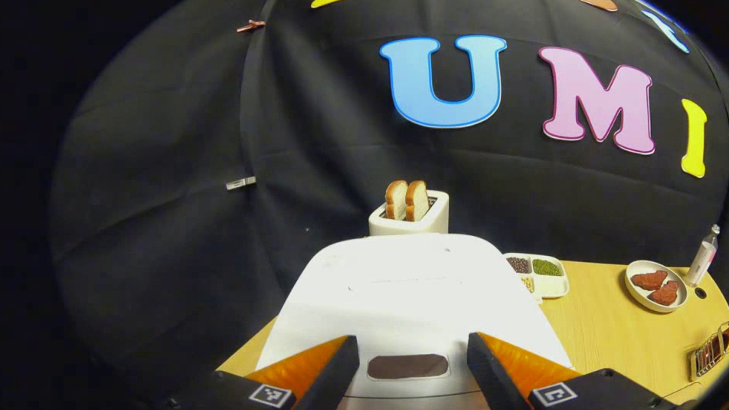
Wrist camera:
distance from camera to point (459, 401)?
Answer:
97 mm
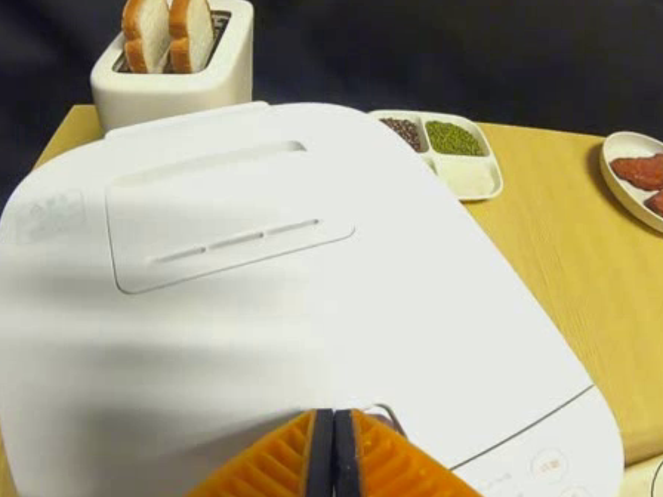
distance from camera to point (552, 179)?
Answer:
560 mm
